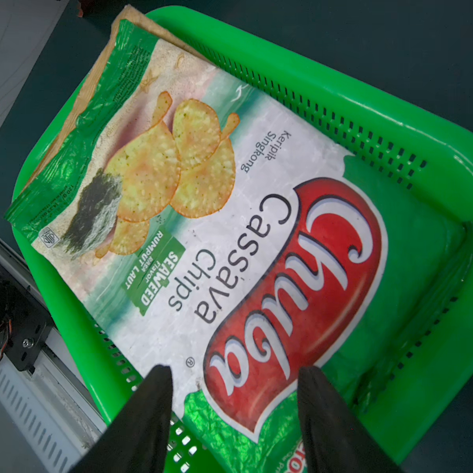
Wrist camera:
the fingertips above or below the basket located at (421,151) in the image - Below.
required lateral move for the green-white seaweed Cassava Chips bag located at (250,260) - Right.
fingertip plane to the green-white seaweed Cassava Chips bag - 7.5 cm.
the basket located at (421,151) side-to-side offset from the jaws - Right: 11.8 cm.
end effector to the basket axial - 10.6 cm.
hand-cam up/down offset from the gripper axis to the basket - Up: 5.5 cm.
